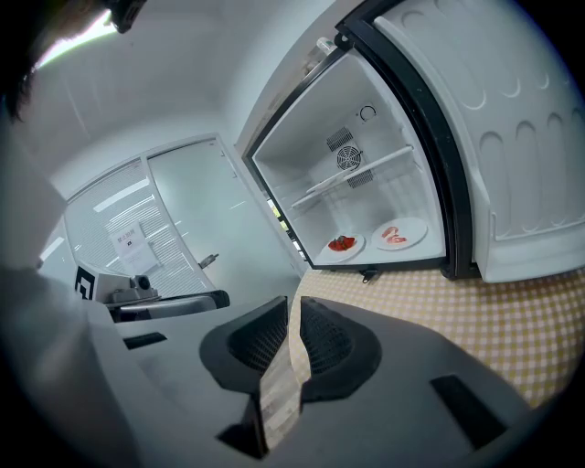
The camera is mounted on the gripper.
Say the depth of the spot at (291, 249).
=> Around 72.1 inches.
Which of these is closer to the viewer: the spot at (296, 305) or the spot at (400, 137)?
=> The spot at (400, 137), it seems.
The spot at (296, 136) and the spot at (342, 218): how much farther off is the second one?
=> 6.7 inches.
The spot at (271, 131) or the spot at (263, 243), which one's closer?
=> That's the spot at (271, 131).
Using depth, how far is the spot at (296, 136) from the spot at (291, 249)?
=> Approximately 61.2 inches.
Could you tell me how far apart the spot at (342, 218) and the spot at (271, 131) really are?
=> Around 16.2 inches, point to point.
